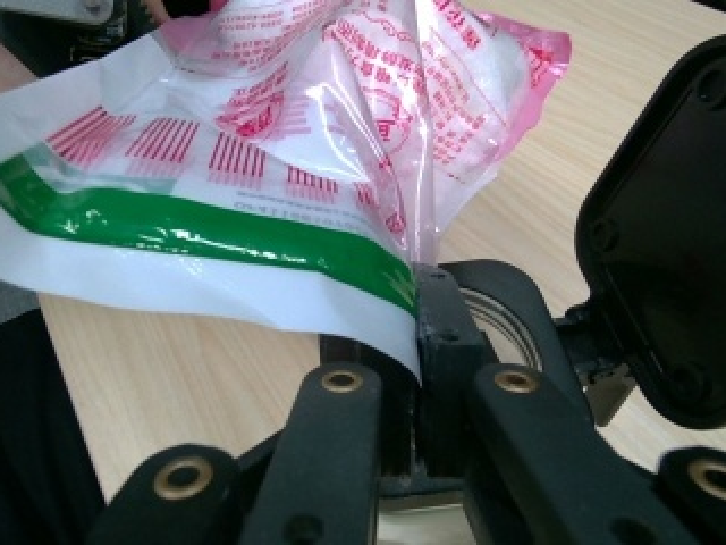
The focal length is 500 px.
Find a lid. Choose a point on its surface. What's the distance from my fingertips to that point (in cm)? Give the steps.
Where the fingertips would meet: pixel (396, 300), depth: about 11.2 cm
Lid: pixel (706, 239), depth: about 11.6 cm
Forward = object depth - fingertip depth = 11.6 - 11.2 = 0.4 cm
Right of the fingertips: about 7.4 cm
Down from the fingertips: about -1.4 cm
Total distance = sqrt(forward^2 + right^2 + down^2) = sqrt(0.4^2 + 7.4^2 + (-1.4)^2) = 7.5 cm
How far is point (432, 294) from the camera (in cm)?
9.4
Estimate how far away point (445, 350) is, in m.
0.08
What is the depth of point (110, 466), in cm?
21.4
